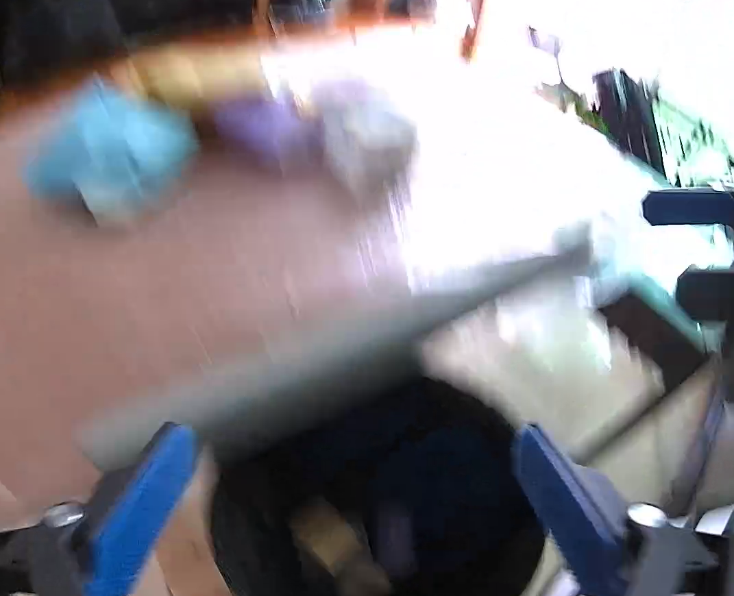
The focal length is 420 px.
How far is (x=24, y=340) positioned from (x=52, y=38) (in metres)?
1.754

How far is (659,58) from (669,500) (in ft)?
7.103

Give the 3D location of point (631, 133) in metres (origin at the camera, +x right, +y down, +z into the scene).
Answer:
(1.286, -0.814, 1.649)

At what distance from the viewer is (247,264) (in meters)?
0.222

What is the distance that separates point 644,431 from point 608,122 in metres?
1.400

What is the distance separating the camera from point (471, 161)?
0.333 metres

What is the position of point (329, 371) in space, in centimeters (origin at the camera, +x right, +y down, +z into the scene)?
(-1.5, 3.0, 16.9)

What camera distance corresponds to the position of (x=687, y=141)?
1.630 meters

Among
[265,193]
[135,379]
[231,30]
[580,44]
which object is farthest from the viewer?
[580,44]

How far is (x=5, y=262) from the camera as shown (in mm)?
202

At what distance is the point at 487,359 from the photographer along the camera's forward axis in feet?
3.855

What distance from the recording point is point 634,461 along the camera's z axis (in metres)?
0.952

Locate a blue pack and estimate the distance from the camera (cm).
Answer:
(110, 157), 21.8 cm

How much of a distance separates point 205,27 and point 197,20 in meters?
0.056

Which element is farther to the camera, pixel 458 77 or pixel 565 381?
pixel 565 381

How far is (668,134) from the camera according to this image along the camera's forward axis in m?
1.702

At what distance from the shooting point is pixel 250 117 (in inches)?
10.53

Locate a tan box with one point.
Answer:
(335,546)

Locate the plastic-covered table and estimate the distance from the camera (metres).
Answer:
(83, 315), 0.185 metres

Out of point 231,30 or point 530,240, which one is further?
point 231,30
